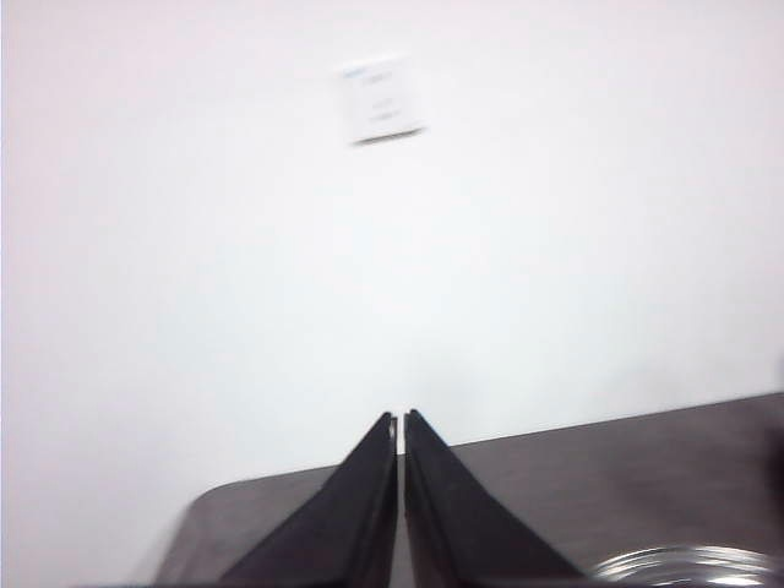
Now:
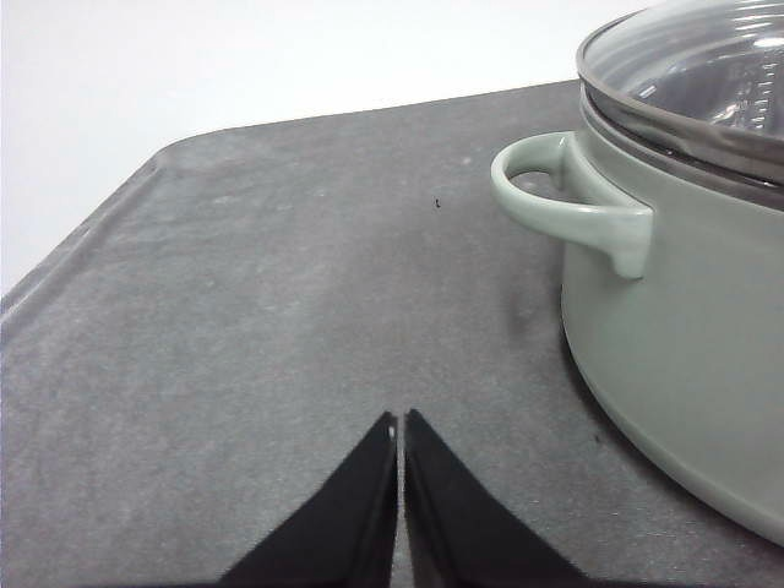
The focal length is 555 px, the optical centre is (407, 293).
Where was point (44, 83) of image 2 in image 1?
[86, 455]
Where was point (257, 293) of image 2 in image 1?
out of view
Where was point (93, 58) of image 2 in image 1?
[132, 434]
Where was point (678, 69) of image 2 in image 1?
out of view
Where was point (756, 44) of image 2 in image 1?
out of view
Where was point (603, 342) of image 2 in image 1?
out of view
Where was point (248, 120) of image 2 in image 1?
[260, 474]
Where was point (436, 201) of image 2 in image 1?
out of view
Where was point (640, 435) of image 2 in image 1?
out of view
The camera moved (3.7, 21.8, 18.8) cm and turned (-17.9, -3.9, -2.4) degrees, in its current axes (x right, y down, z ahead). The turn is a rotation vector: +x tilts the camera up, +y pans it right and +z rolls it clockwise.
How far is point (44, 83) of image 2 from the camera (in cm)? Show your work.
Match in image 1: (86, 455)
Lens distortion: small
With the camera's turn undone = (86, 455) rotated by (17.9, 3.9, 2.4) degrees = (142, 263)
Disparity in y = 263 - 83 = 180 px
Pixels from centre = 263 - 293 = -30 px
Depth = (focal length * move down - pixels from centre * move ahead) / disparity = (555 * 21.8 - (-30) * 18.8) / 180 = (12099 - (-564)) / 180 = 12663 / 180 = 70.3 cm
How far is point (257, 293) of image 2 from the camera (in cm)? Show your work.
Match in image 1: out of view, so can't triangulate
Depth ~ 40.3 cm
